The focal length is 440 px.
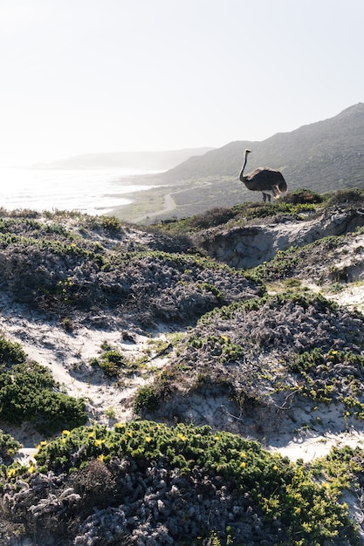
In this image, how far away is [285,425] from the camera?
9.14 m

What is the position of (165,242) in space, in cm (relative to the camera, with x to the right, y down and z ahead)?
(-88, -165, 2358)

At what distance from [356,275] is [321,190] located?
2092 inches

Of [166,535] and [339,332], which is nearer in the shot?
[166,535]

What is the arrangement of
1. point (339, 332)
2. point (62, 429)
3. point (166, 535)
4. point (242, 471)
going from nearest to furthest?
point (166, 535) → point (242, 471) → point (62, 429) → point (339, 332)

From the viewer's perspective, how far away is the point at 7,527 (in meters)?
5.32

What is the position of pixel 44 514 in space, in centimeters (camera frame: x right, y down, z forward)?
(-173, 302, 556)

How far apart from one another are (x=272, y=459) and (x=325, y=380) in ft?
10.6

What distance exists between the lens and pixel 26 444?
8.36 metres

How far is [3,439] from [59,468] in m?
1.68

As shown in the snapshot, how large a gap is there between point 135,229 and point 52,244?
8.43 meters

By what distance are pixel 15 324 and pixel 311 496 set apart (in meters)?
9.01

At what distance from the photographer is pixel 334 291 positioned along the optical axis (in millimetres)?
15734

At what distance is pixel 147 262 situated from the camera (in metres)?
17.5

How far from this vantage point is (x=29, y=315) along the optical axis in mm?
13016

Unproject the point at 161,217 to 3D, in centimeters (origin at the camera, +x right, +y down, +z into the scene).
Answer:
(-281, -775, 6209)

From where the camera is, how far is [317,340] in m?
11.1

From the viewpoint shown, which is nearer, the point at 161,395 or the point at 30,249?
the point at 161,395

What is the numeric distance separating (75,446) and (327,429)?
16.8 ft

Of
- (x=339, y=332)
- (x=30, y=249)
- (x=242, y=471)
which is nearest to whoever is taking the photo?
(x=242, y=471)

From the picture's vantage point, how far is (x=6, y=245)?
15.5 m

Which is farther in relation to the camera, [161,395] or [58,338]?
[58,338]

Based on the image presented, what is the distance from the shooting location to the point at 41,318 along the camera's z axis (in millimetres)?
13023
